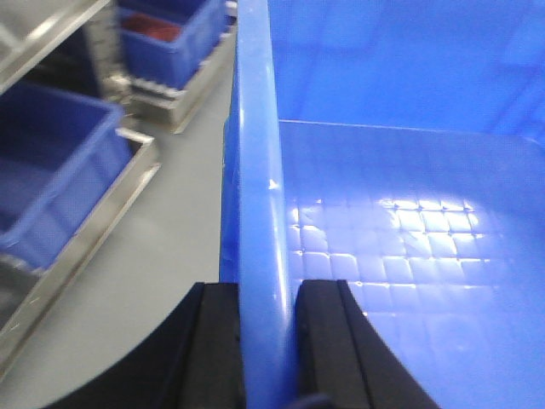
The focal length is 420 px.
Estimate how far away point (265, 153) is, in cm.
14.7
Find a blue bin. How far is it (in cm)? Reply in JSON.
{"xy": [63, 152], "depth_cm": 110.8}
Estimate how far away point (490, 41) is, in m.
0.317
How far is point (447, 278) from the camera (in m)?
0.307
